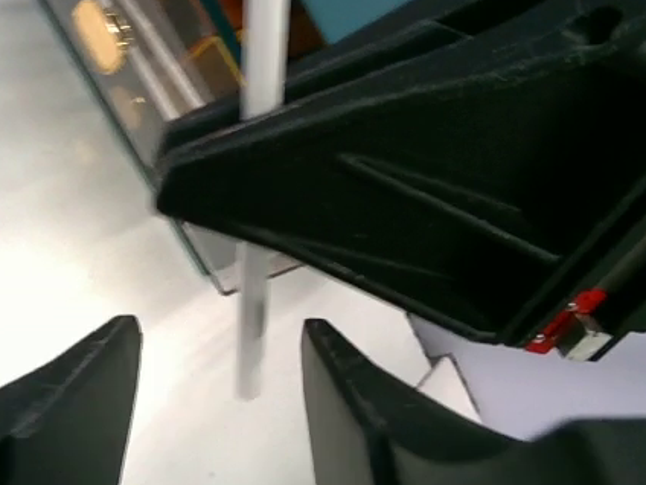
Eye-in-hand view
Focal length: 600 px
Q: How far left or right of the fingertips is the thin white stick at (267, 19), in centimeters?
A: Probably 1.0 cm right.
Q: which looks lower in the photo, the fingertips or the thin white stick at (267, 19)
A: The fingertips are lower in the photo.
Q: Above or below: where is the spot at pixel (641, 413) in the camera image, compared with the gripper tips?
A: The spot at pixel (641, 413) appears below the gripper tips in the camera image.
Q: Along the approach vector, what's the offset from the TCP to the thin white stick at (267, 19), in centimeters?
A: 2.4 cm in the pointing direction.
